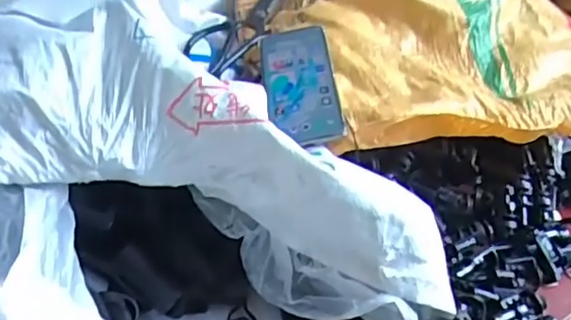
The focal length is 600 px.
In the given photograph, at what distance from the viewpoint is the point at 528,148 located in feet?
2.19

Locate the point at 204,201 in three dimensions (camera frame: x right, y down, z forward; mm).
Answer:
(-65, 33, 484)

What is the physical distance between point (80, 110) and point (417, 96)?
1.163 ft

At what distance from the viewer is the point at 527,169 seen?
666 millimetres

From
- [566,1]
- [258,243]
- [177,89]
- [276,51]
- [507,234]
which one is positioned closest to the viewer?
[177,89]

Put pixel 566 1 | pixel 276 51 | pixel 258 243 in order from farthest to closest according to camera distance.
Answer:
pixel 566 1 → pixel 276 51 → pixel 258 243

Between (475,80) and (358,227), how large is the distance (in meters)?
0.34

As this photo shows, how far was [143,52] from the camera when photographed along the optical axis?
0.45m

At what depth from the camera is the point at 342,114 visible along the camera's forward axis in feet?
1.96

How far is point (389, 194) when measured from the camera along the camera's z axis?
0.47 meters

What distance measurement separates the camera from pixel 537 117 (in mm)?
653

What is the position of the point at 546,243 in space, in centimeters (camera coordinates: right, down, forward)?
(25.5, 8.2, 58.7)

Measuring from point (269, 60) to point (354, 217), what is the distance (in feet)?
0.88

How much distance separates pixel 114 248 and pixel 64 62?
0.488ft

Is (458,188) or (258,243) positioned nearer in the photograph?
(258,243)

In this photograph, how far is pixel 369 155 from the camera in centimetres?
58.9

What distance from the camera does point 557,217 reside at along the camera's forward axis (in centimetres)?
65.4

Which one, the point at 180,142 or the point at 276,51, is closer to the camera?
the point at 180,142

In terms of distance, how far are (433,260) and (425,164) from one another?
0.16 meters

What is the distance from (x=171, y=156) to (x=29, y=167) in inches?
3.92

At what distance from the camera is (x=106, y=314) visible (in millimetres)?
432

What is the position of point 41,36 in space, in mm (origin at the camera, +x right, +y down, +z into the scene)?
(-183, -92, 450)

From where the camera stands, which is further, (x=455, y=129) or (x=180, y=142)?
(x=455, y=129)
